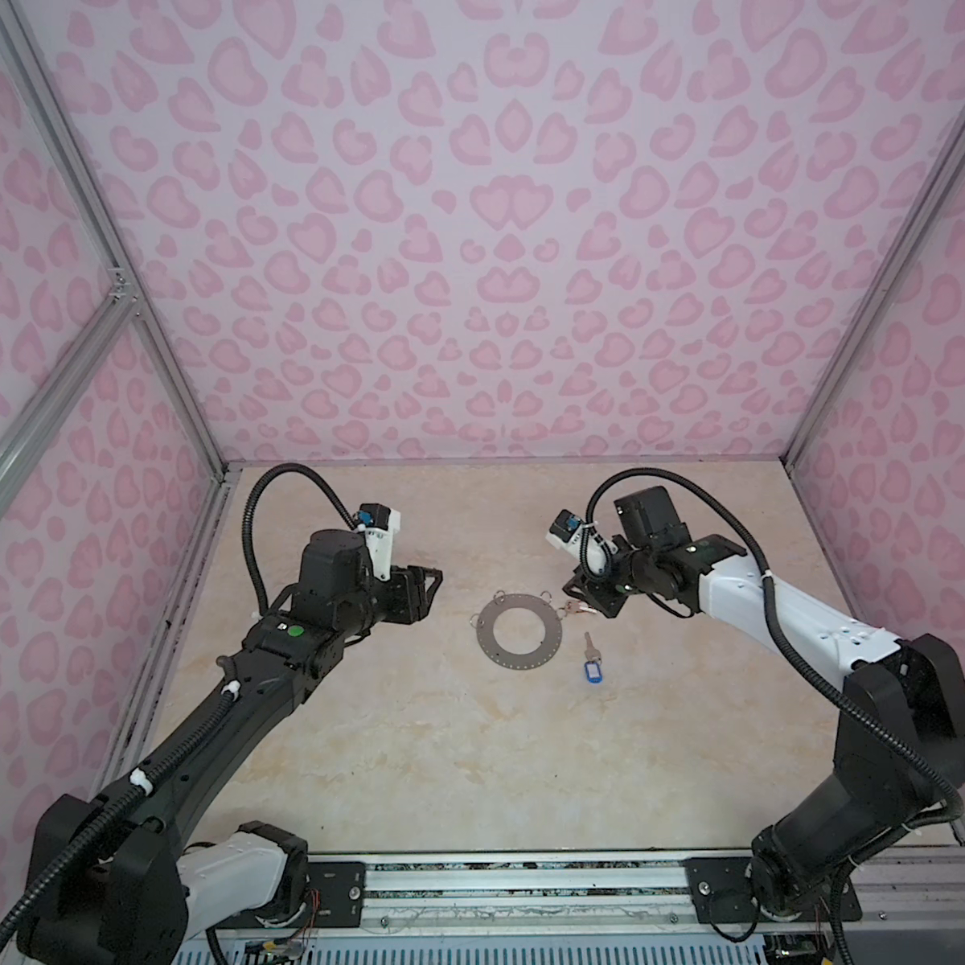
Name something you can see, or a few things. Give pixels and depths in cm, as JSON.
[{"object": "key with blue tag", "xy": [593, 674], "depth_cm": 92.9}, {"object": "left diagonal aluminium strut", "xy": [117, 306], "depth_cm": 90.1}, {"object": "aluminium base rail", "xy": [572, 910], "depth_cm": 73.7}]
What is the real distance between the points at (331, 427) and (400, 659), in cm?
49.4
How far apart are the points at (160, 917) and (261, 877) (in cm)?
21.5
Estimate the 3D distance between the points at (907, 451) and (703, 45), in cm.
66.1
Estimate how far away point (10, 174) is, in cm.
72.5
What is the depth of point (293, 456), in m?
1.250
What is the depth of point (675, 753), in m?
0.861
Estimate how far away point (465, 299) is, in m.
0.997
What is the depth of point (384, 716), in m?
0.900
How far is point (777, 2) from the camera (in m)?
0.717
